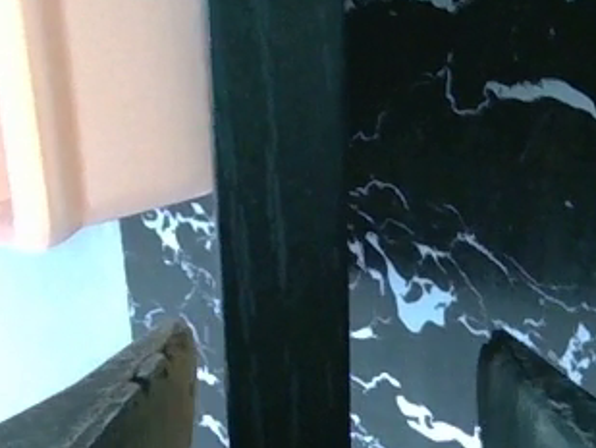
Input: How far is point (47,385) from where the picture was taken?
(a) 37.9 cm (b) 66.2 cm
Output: b
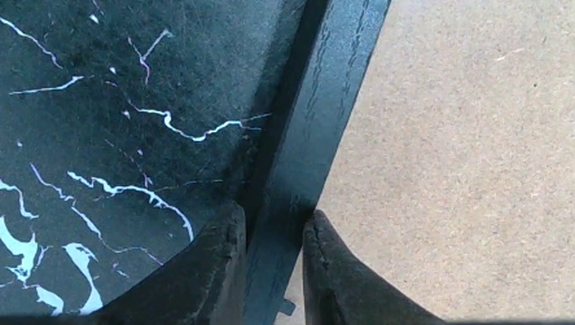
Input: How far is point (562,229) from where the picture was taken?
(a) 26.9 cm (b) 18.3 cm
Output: b
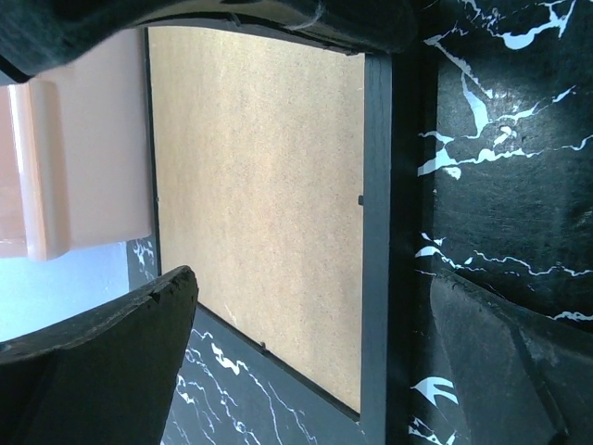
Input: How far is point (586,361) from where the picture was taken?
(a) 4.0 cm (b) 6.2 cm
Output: b
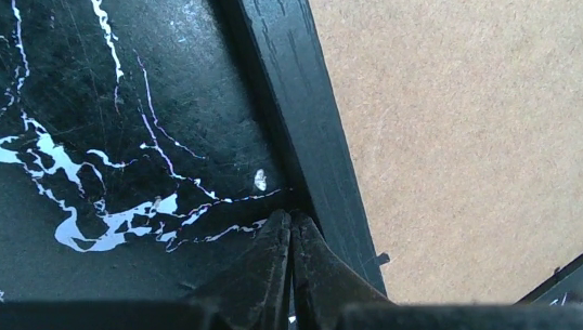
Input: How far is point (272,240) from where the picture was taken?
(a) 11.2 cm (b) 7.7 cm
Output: a
